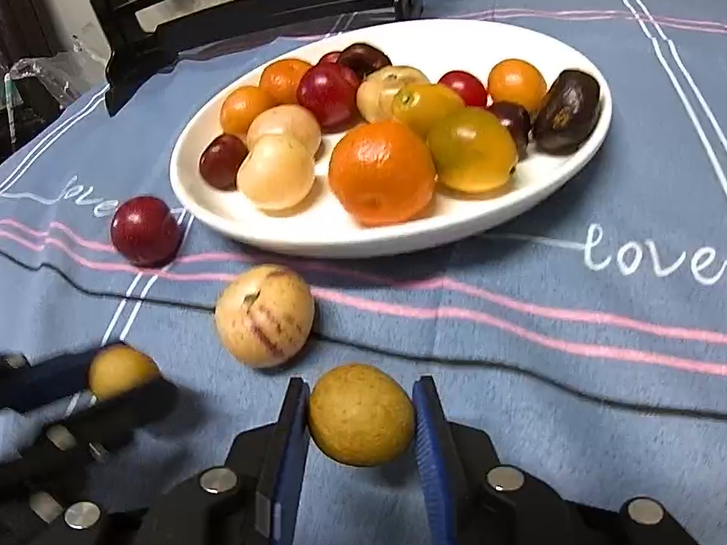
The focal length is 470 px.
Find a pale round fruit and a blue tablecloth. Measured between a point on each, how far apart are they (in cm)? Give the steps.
Pale round fruit: pixel (264, 316), depth ~ 16.5 cm
Blue tablecloth: pixel (712, 385), depth ~ 12.6 cm
Difference in the image plane ~ 15.9 cm
Depth difference = 16.5 - 12.6 = 3.9 cm
Total distance = sqrt(difference in the image plane**2 + depth difference**2) = sqrt(15.9**2 + 3.9**2) = 16.4 cm
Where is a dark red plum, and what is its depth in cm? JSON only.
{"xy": [144, 230], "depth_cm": 22.9}
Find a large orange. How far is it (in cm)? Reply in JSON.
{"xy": [382, 171], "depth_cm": 18.5}
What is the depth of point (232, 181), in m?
0.253
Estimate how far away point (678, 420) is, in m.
0.124
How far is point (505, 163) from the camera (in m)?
0.194
